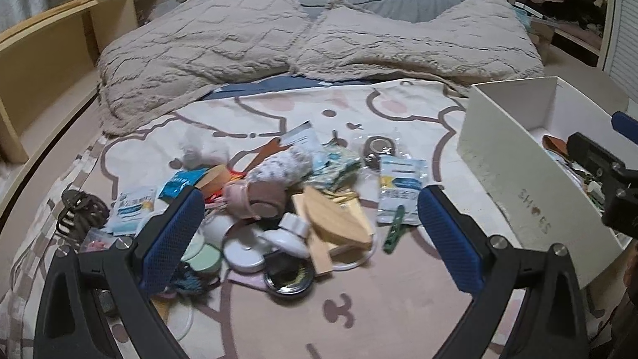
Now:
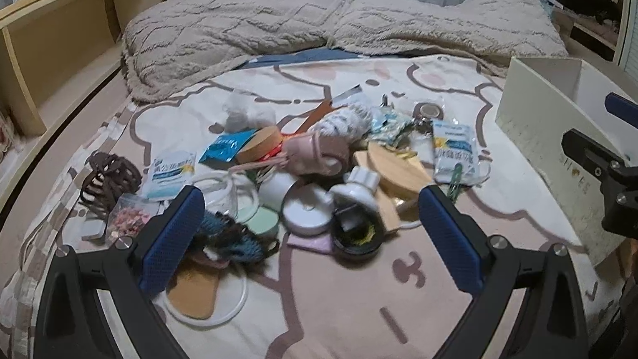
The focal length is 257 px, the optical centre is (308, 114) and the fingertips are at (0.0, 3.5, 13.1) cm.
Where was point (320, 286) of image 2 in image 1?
[255, 320]
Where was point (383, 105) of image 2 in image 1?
[332, 142]
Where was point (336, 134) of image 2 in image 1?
[272, 179]
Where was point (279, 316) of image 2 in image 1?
[218, 342]
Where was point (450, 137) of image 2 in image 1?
[397, 175]
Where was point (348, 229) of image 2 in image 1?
[274, 273]
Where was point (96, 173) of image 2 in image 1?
[67, 210]
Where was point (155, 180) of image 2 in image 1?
[119, 215]
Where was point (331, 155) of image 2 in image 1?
[264, 201]
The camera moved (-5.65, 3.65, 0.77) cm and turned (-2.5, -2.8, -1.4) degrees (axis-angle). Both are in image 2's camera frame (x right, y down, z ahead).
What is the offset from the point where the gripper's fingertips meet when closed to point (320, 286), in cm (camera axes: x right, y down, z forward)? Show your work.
Same point in image 1: (255, 320)
Lens distortion: too large to triangulate
Estimated depth ≈ 18.4 cm
Right of the camera ≈ 1.0 cm
Down from the camera ≈ 14.7 cm
Offset = (right, down, depth) − fingertips = (1.0, 14.7, 18.4) − (0.0, 3.5, 13.1) = (1.0, 11.2, 5.3) cm
Between the fingers? no
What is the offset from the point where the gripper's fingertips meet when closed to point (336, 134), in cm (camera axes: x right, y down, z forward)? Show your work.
Same point in image 1: (272, 179)
Lens distortion: small
Corrected for the turn = (272, 179) rotated by (2.5, 2.8, 1.4) degrees = (284, 166)
Shift in x = 284 − 336 = -52 px
Pixels from centre = 284 − 308 = -24 px
Depth = (focal length × move right − pixels from centre × move ahead) / shift = (257 × (-5.65) − (-24) × 0.77) / (-52) = (-1452.05 − (-18.48)) / (-52) = -1433.57 / (-52) = 27.6 cm
Right of the camera = (x − centre x) × depth / focal length = (336 − 308) × 27.6 / 257 = 3.0 cm
Down from the camera = (y − centre y) × depth / focal length = (134 − 114) × 27.6 / 257 = 2.1 cm
Offset = (right, down, depth) − fingertips = (3.0, 2.1, 27.6) − (0.0, 3.5, 13.1) = (3.0, -1.4, 14.5) cm
Between the fingers? no
